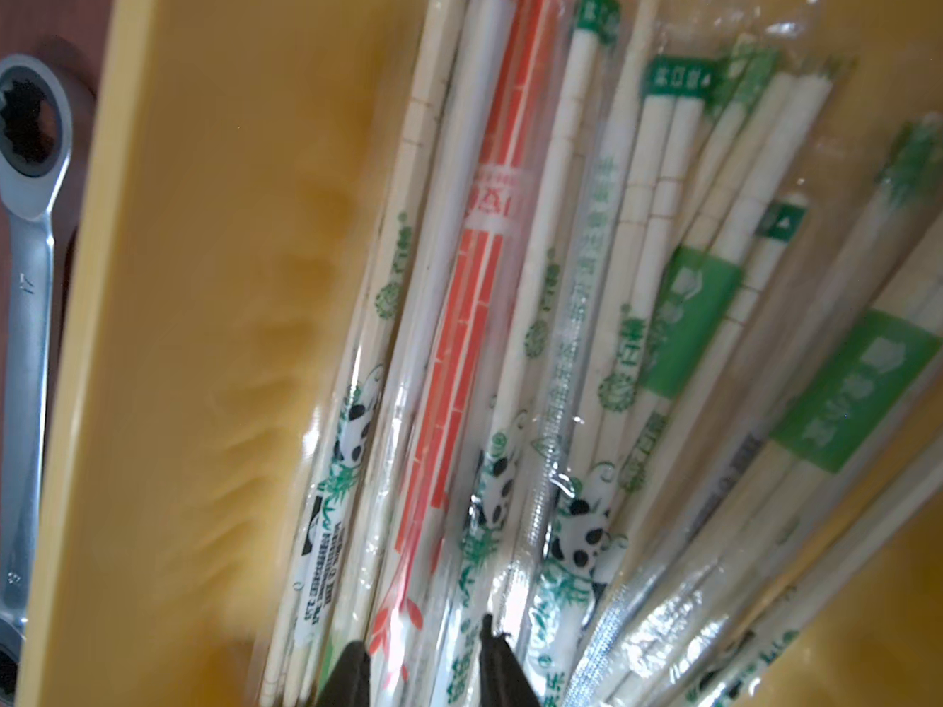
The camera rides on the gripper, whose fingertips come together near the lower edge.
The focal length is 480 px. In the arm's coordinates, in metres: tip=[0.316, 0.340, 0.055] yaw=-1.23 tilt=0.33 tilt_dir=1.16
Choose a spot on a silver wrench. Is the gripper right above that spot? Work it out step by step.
Silver wrench: at (40, 108)
Where the gripper would land: (458, 616)
Gap right in the image ≈ -0.123 m
Gap up in the image ≈ 0.114 m
Image right, in the arm's axes = (cos(yaw), sin(yaw)) = (cos(-1.23), sin(-1.23)) = (0.334, -0.942)
Image up, in the arm's axes = (-sin(yaw), cos(yaw)) = (0.942, 0.334)
Move = gap right × image right + gap up × image up = -0.123 × (0.334, -0.942) + 0.114 × (0.942, 0.334) = (0.066, 0.154) m
New position = tip + move = (0.316, 0.340) + (0.066, 0.154) = (0.382, 0.494) m
Distance to move = √(0.066² + 0.154²) = 0.168 m
Lined up (within 0.02 m)? 0.168 ≥ 0.02, so no
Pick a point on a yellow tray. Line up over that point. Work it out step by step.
Yellow tray: at (243, 140)
Where the gripper would land: (458, 616)
Gap right in the image ≈ -0.033 m
Gap up in the image ≈ 0.092 m
Image right, in the arm's axes = (cos(yaw), sin(yaw)) = (cos(-1.23), sin(-1.23)) = (0.334, -0.942)
Image up, in the arm's axes = (-sin(yaw), cos(yaw)) = (0.942, 0.334)
Move = gap right × image right + gap up × image up = -0.033 × (0.334, -0.942) + 0.092 × (0.942, 0.334) = (0.076, 0.062) m
New position = tip + move = (0.316, 0.340) + (0.076, 0.062) = (0.392, 0.402) m
Distance to move = √(0.076² + 0.062²) = 0.098 m
Lined up before moving (within 0.02 m)? 0.098 ≥ 0.02, so no
